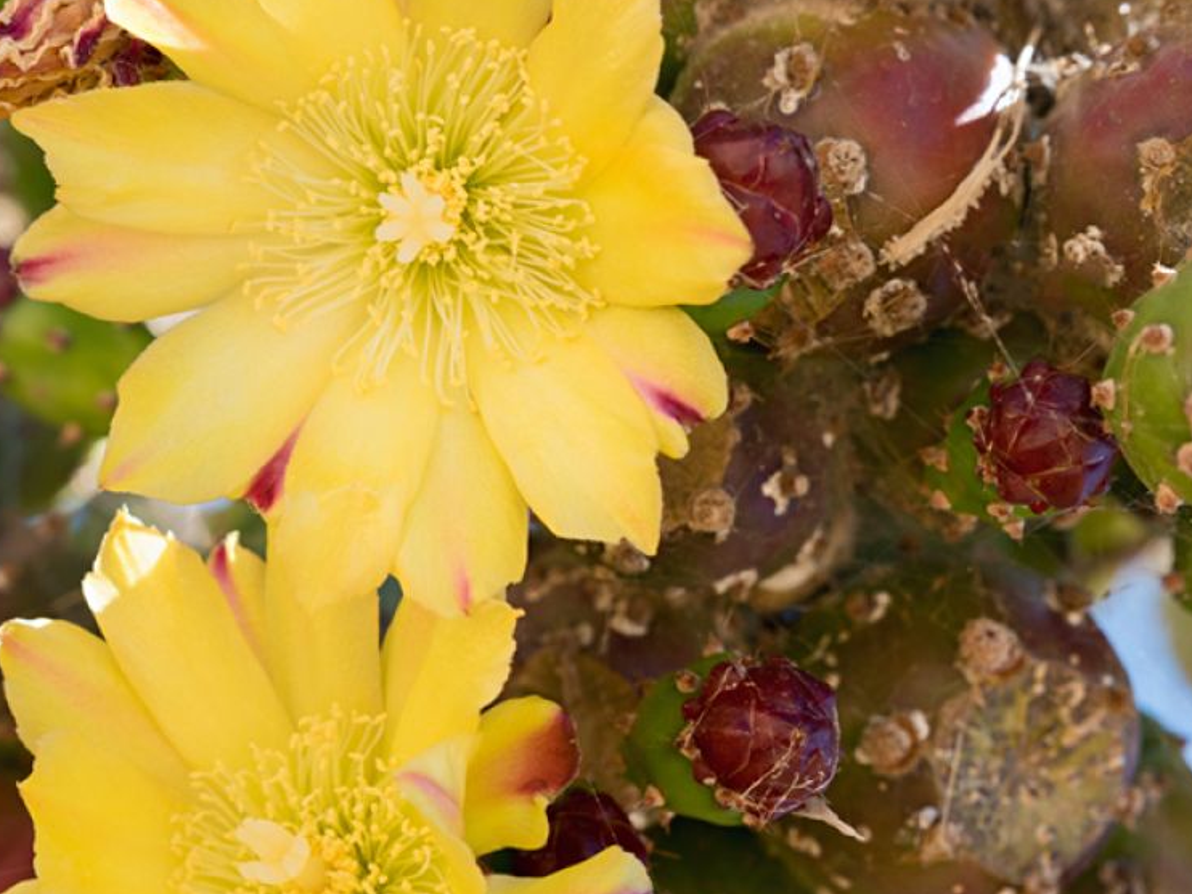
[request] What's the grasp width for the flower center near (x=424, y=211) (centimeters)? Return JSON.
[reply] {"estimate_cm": 3.2}
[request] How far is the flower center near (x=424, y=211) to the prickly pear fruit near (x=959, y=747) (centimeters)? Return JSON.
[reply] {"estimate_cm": 7.4}
